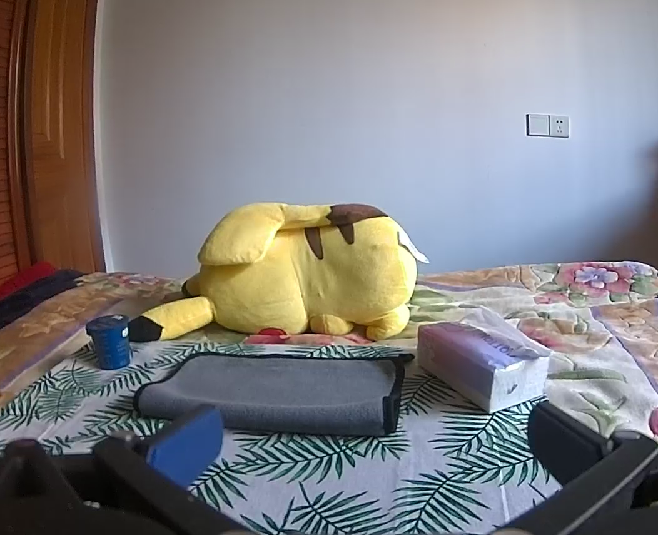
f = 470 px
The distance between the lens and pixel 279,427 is 0.432 meters.
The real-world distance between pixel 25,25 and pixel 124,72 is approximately 1.021 meters.
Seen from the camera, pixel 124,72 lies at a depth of 1.773 meters.
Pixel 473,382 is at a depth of 0.463 meters.
